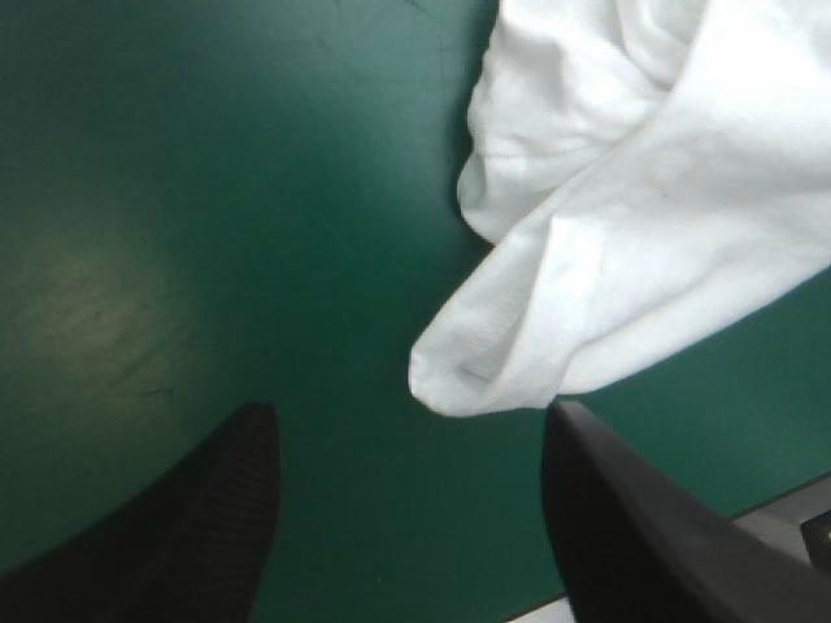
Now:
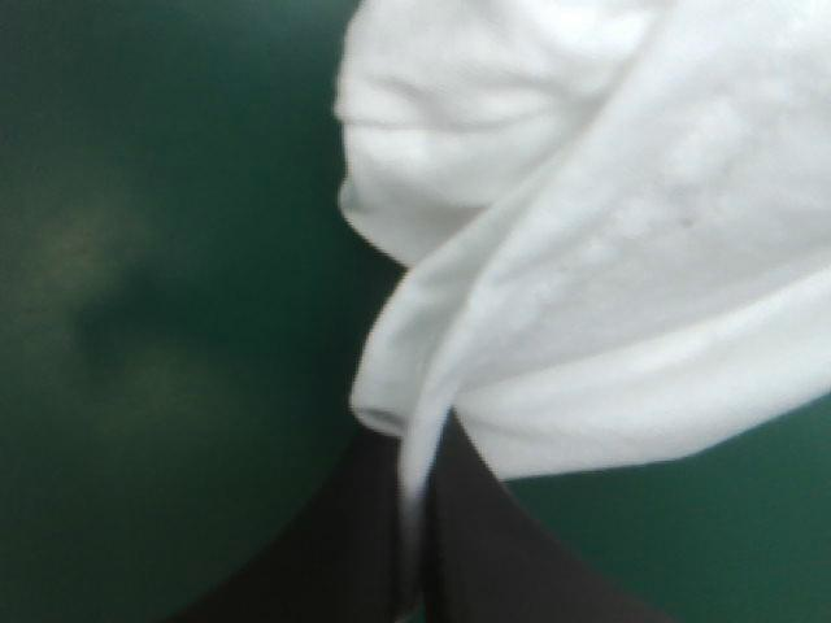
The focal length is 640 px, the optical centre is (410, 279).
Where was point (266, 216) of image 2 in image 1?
[384, 197]
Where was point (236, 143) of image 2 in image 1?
[375, 155]
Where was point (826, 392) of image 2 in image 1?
[698, 343]
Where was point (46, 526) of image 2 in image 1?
[219, 376]
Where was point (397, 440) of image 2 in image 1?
on the gripper
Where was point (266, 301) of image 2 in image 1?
[375, 248]
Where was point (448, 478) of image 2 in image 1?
on the gripper
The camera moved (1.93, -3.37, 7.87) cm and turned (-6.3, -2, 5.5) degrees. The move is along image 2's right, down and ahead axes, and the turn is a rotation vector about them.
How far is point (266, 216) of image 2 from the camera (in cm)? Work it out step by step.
Same point in image 1: (384, 197)
Lens distortion: small
Corrected for the turn = (384, 197) rotated by (6.3, 2, -5.5) degrees = (395, 126)
Shift in x = 395 - 266 = 129 px
Pixels from centre = 395 - 410 = -15 px
Depth = (focal length * move right - pixels from centre * move ahead) / shift = (640 * 1.93 - (-15) * 7.87) / 129 = (1235.2 - (-118.05)) / 129 = 1353.25 / 129 = 10.5 cm
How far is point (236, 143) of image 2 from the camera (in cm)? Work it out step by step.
Same point in image 1: (375, 155)
Lens distortion: small
Corrected for the turn = (375, 155) rotated by (6.3, 2, -5.5) degrees = (381, 83)
Shift in x = 381 - 236 = 145 px
Pixels from centre = 381 - 410 = -29 px
Depth = (focal length * move right - pixels from centre * move ahead) / shift = (640 * 1.93 - (-29) * 7.87) / 145 = (1235.2 - (-228.23)) / 145 = 1463.43 / 145 = 10.1 cm
